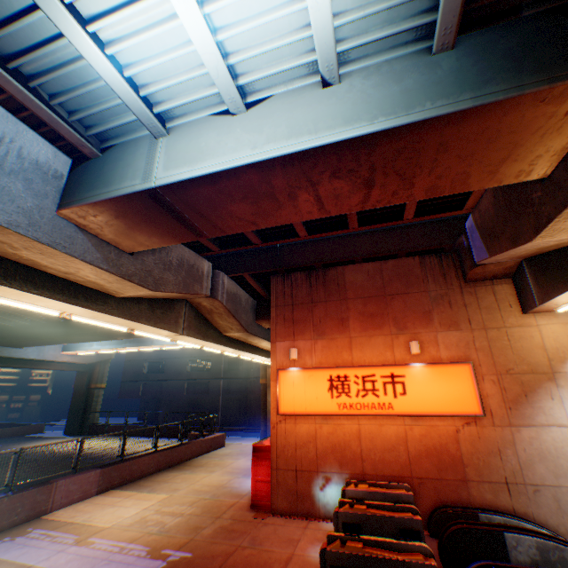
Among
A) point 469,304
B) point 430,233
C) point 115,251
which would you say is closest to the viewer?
point 115,251

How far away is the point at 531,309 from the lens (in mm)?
8938

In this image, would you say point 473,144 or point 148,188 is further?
point 148,188

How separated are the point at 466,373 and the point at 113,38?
12.0 meters

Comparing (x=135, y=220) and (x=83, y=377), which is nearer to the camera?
(x=135, y=220)

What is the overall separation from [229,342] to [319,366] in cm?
677

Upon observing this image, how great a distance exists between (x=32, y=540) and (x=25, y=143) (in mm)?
10668

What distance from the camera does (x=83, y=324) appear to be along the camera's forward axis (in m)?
20.0

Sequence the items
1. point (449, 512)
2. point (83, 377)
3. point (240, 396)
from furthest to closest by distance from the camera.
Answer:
point (240, 396) > point (83, 377) > point (449, 512)

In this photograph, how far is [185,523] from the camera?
9.08 meters

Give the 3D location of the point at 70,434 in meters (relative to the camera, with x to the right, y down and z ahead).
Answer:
(-21.68, 15.28, 28.84)

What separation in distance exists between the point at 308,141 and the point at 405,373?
835 centimetres

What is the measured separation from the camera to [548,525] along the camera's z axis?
7.74 m

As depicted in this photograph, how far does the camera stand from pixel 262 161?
194 inches

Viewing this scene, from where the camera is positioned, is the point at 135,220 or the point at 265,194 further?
the point at 135,220

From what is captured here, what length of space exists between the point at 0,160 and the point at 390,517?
37.0 feet

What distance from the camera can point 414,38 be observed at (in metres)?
4.62

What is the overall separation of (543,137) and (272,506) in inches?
481

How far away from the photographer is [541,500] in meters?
7.93

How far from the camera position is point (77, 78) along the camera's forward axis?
5.12 metres

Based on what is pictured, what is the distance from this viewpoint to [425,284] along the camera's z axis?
423 inches

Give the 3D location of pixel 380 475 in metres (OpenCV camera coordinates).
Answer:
(3.12, 6.20, 9.21)

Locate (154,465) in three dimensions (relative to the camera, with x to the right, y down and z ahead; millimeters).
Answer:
(-6749, 9486, 14844)
